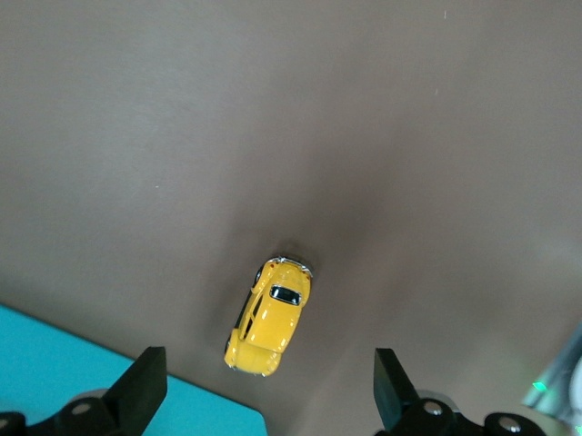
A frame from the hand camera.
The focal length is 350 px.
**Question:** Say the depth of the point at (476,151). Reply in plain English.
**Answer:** The estimated depth of the point at (476,151) from the camera is 28.7 cm.

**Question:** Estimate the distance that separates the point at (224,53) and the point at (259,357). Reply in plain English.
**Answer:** The 3D distance between the point at (224,53) and the point at (259,357) comes to 22.4 cm.

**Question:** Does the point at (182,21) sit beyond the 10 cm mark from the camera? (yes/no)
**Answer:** yes

